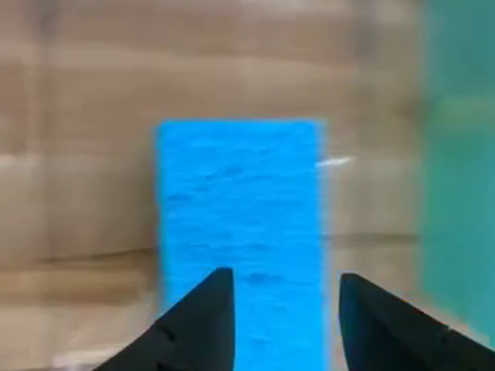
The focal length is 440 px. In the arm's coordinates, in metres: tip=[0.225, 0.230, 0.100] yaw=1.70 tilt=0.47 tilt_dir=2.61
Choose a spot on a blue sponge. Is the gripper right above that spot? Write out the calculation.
Blue sponge: at (238, 175)
Going straight down, the gripper lands at: (249, 271)
Offset right in the picture ≈ -0.003 m
Offset up in the picture ≈ 0.032 m
Picture right, in the arm's axes = (cos(yaw), sin(yaw)) = (cos(1.70), sin(1.70)) = (-0.129, 0.992)
Picture up, in the arm's axes = (-sin(yaw), cos(yaw)) = (-0.992, -0.129)
Move = offset right * picture right + offset up * picture up = -0.003 * (-0.129, 0.992) + 0.032 * (-0.992, -0.129) = (-0.031, -0.007) m
Target = tip + move = (0.225, 0.230) + (-0.031, -0.007) = (0.194, 0.223) m
Distance to move = sqrt((-0.031)^2 + (-0.007)^2) = 0.032 m
Lined up (within 0.02 m)? 0.032 >= 0.02, so no
